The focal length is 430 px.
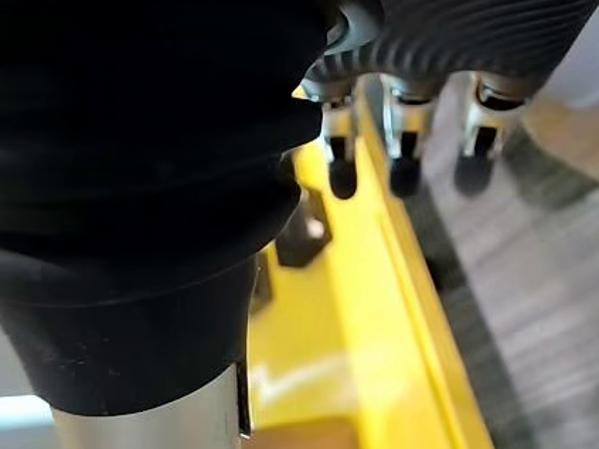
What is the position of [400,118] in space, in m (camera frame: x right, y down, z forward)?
(0.035, -0.037, 0.146)

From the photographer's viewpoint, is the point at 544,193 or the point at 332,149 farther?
the point at 544,193

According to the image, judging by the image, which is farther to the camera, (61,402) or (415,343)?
(415,343)

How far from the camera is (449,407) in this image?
500 millimetres

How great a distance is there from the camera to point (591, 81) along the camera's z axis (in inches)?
16.23

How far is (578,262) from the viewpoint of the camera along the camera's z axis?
528mm

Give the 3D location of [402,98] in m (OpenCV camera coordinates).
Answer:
(0.033, -0.040, 0.134)

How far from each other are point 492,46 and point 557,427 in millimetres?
613

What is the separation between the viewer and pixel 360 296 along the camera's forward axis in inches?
23.04

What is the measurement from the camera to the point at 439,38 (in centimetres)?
8.6

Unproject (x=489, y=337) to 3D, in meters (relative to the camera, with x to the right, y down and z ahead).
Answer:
(0.290, 0.173, 0.622)

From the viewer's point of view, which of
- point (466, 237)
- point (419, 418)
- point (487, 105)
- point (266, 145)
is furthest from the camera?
point (466, 237)

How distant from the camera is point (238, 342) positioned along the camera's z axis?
2.98 inches

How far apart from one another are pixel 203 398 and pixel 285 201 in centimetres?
3.6

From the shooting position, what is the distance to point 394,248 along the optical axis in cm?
61.2

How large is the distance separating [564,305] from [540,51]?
0.559 metres

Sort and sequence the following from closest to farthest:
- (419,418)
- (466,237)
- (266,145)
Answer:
1. (266,145)
2. (419,418)
3. (466,237)

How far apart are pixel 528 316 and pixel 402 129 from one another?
54.1 cm

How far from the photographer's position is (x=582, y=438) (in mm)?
500

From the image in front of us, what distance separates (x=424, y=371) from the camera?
19.51 inches

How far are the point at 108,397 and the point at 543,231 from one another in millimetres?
628

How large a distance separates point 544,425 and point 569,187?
1.066 ft

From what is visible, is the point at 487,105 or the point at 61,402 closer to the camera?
the point at 61,402
